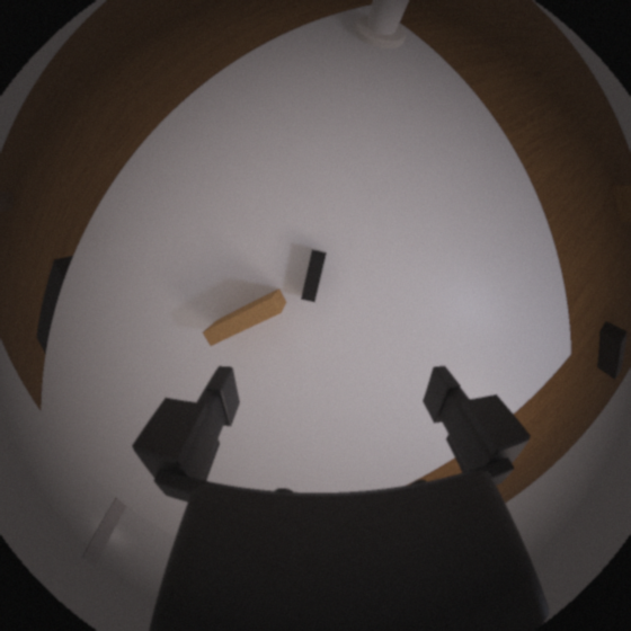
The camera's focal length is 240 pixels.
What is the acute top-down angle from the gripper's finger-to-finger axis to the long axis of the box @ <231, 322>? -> about 26°
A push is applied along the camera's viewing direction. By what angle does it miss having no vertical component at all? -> about 72°
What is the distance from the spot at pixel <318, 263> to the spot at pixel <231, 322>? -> about 13.6 cm
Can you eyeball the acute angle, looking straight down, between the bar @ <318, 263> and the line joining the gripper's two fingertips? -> about 78°
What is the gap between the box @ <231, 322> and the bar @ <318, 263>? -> about 2.4 cm
